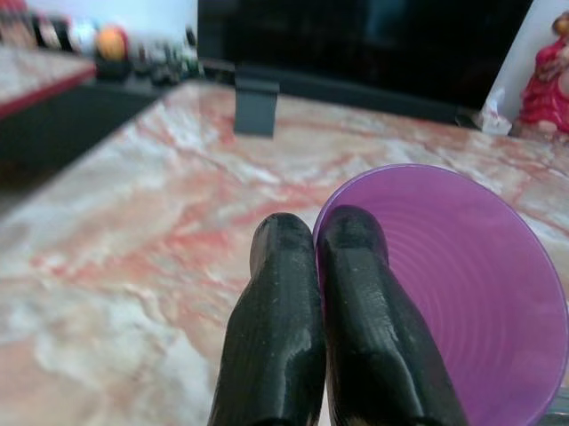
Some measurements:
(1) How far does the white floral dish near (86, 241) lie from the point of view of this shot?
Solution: This photo doesn't show any white floral dish.
